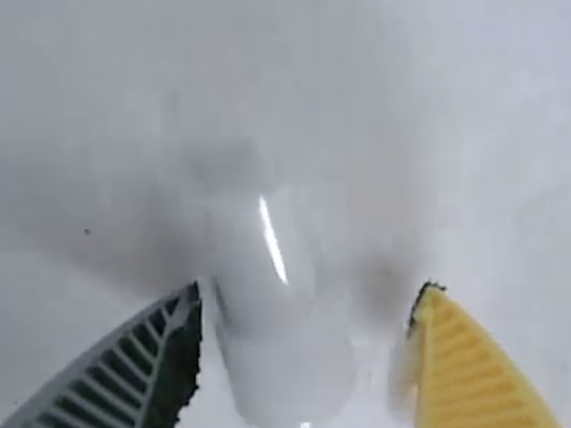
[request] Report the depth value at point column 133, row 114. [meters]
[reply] 0.115 m
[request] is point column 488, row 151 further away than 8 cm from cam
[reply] Yep
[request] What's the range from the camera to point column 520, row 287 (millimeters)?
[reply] 131 mm
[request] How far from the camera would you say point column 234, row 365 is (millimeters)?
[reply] 136 mm
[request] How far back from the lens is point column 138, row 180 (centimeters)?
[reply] 12.0 cm
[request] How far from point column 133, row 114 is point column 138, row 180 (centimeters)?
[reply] 1.2 cm
